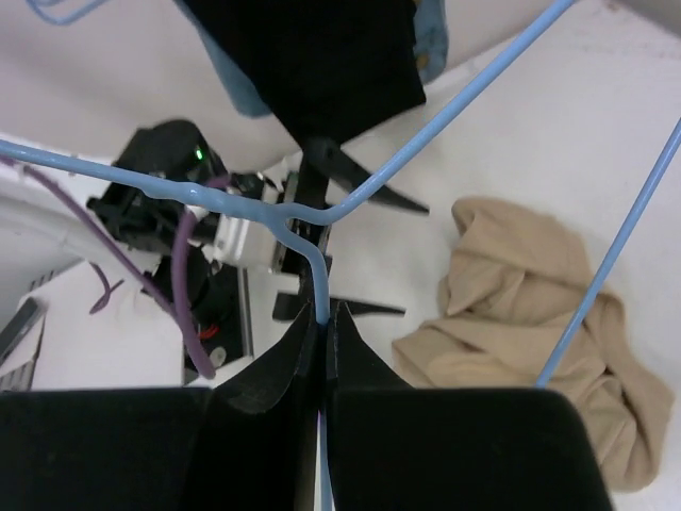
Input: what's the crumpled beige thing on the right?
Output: a piece of fabric
Input: Does the surface at [431, 114] lie farther from the camera than the spot at [531, 319]?
Output: Yes
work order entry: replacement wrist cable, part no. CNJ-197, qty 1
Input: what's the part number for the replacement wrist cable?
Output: the part number is CNJ-197.
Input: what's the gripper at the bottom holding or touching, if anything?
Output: it looks like it has a light blue cord between its jaws.
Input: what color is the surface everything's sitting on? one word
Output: white
